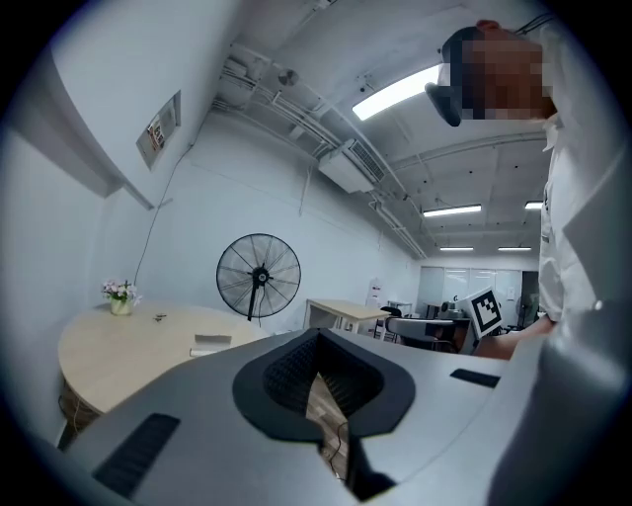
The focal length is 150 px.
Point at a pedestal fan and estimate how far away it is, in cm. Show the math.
Pixel: (258, 261)
Edges: (226, 302), (291, 248)
Apparent size = √((291 − 226)² + (302 − 248)²) = 85 px
Physical size ≈ 80.0 cm
Depth = focal length × physical size / apparent size = 150 × 80.0 / 85 = 141.2 cm
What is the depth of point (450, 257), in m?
5.317
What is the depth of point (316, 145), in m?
2.358
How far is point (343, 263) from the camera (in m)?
3.069
